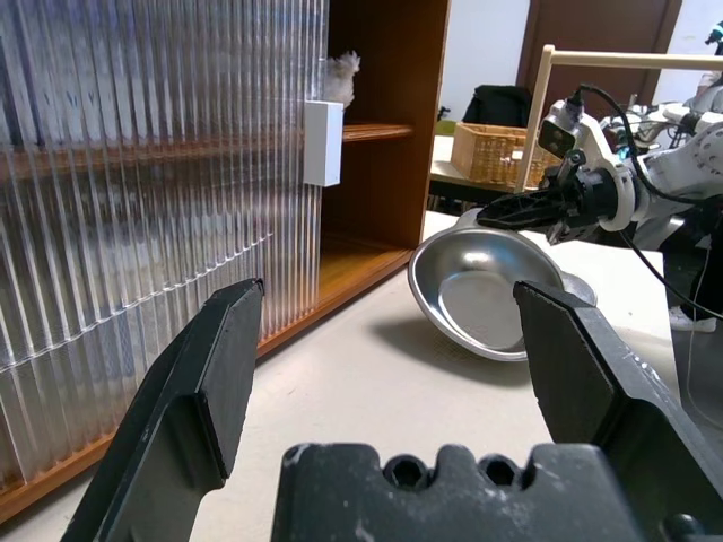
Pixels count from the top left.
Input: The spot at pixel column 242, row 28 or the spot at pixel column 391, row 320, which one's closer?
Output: the spot at pixel column 242, row 28
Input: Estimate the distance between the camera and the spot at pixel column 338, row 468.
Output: 57 millimeters
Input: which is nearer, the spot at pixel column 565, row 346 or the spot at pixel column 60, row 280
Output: the spot at pixel column 565, row 346
